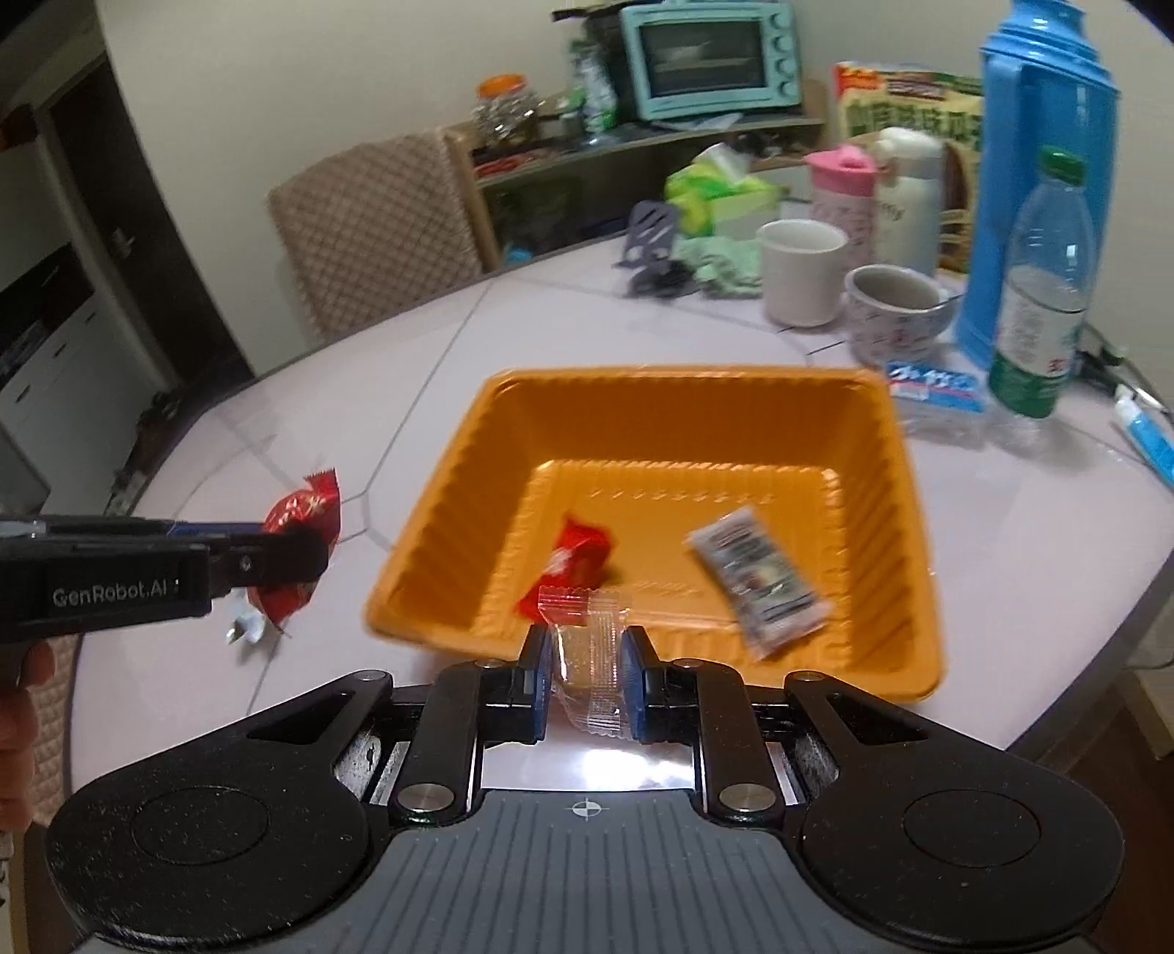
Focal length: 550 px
[request] Counting items across the picture from one side, which side, right or left, should you count from for the small red packet near (582, 561) to be counted before the grey-white snack packet near (763, 579)?
[reply] left
[request] If the small red packet near (582, 561) tows the grey-white snack packet near (763, 579) behind it, which way is the pair heading in the image, left or right?
[reply] left
